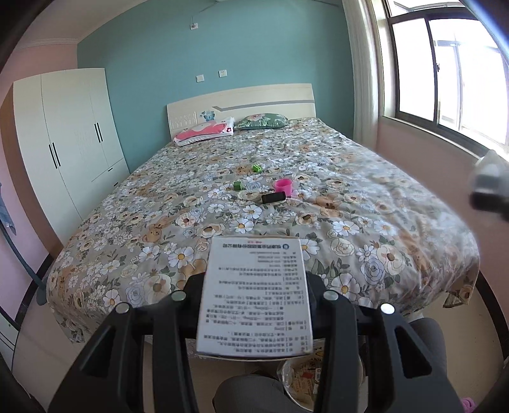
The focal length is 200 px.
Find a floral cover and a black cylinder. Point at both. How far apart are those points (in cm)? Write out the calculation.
Floral cover: pixel (254, 203), depth ≈ 71.4 cm
Black cylinder: pixel (274, 197), depth ≈ 69.1 cm
Offset across the image ≈ 7.2 cm
Depth offset = 71.4 − 69.1 = 2.3 cm
Total distance = √(offset across the image² + depth offset²) = √(7.2² + 2.3²) = 7.6 cm
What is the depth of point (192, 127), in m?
1.952
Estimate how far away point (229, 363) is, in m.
0.669
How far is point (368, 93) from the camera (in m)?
1.526
